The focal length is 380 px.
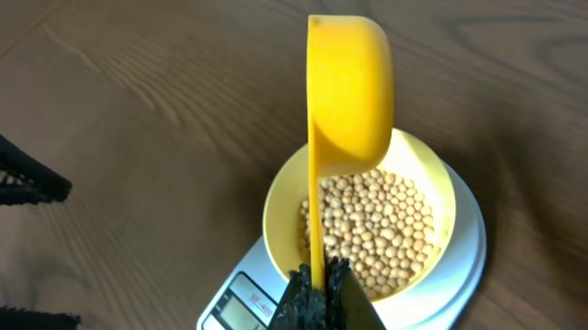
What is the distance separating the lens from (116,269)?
0.38 meters

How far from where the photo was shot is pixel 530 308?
0.24 m

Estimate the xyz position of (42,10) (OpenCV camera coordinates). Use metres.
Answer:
(-0.481, -0.295, 0.736)

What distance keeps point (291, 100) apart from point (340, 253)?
0.20m

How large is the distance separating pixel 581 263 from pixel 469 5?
277 millimetres

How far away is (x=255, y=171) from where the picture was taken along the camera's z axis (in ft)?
1.23

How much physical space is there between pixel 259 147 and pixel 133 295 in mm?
184

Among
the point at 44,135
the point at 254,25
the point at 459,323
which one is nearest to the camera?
the point at 459,323

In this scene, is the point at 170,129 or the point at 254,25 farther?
the point at 254,25

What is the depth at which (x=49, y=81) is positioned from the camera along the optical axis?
60.6cm

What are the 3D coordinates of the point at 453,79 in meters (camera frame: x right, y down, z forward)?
(0.151, -0.081, 0.347)

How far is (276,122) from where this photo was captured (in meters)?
0.40

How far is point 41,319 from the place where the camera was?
0.560ft

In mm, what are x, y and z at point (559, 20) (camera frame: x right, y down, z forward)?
(250, -136, 338)

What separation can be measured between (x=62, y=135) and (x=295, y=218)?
16.17 inches

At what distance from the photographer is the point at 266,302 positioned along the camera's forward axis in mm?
281

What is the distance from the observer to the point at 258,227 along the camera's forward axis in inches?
13.45

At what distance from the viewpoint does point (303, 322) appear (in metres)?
0.07

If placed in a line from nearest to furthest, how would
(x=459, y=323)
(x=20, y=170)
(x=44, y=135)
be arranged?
1. (x=20, y=170)
2. (x=459, y=323)
3. (x=44, y=135)

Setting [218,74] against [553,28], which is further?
[218,74]

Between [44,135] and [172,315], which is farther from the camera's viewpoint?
[44,135]

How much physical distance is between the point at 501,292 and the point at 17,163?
12.37 inches

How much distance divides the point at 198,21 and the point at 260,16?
105 mm
